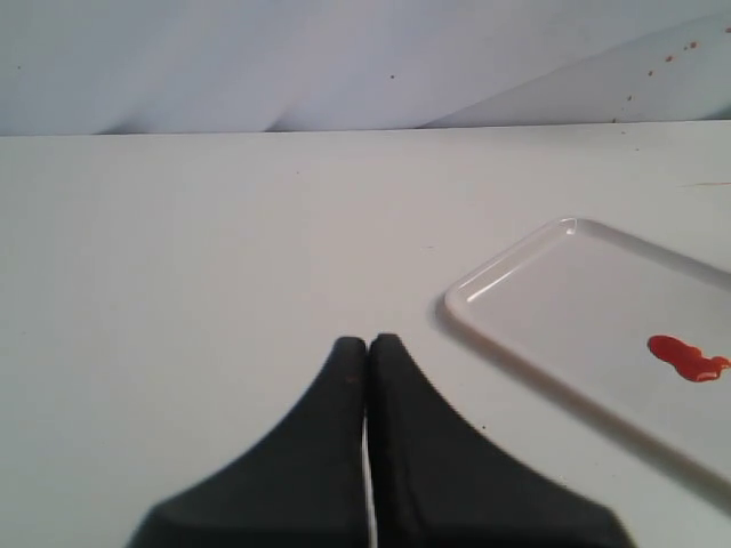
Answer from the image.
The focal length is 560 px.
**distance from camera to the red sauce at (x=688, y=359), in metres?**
0.366 metres

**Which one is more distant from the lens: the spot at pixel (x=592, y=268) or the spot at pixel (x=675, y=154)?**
The spot at pixel (x=675, y=154)

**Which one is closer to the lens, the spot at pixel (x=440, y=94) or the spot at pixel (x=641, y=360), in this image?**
The spot at pixel (x=641, y=360)

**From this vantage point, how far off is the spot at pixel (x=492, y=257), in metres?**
0.472 metres

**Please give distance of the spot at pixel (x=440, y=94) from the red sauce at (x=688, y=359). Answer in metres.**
0.428 metres

